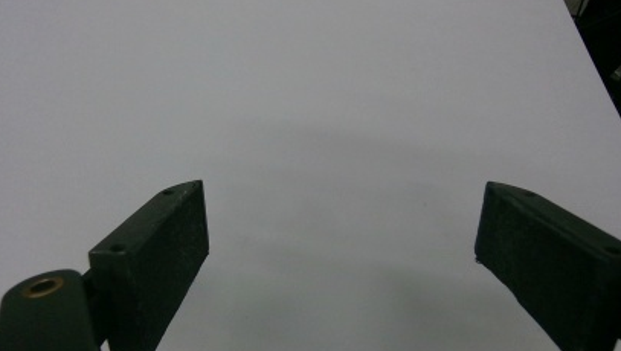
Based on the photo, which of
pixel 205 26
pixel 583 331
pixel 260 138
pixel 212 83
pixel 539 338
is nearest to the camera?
pixel 583 331

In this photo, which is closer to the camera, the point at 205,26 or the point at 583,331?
the point at 583,331

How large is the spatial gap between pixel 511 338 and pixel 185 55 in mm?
207

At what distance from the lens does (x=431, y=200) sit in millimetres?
140

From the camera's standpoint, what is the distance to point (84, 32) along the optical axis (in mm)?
207

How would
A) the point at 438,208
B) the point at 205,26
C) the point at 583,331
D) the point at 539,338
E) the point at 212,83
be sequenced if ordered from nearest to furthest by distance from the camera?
the point at 583,331 → the point at 539,338 → the point at 438,208 → the point at 212,83 → the point at 205,26

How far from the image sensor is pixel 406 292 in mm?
118

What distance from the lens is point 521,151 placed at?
0.518 feet

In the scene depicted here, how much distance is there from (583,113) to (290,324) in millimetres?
184

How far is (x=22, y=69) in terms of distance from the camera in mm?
184

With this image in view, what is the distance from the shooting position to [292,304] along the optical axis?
11.4 cm

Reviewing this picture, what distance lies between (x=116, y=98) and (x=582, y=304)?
0.653ft

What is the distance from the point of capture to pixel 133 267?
6.1cm

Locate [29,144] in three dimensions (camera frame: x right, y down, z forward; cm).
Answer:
(-13.0, -1.4, 15.3)

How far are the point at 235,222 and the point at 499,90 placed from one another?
0.159 meters

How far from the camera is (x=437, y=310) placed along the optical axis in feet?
0.375

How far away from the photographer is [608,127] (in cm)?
16.9

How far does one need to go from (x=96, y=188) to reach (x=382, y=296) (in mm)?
124

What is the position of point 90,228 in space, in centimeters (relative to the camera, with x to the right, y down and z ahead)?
(-8.6, 2.1, 12.9)

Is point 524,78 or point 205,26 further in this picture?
point 205,26

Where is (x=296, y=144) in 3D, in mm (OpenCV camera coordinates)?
(-6, -15, 157)

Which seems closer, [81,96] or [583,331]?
[583,331]

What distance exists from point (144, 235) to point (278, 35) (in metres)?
0.177
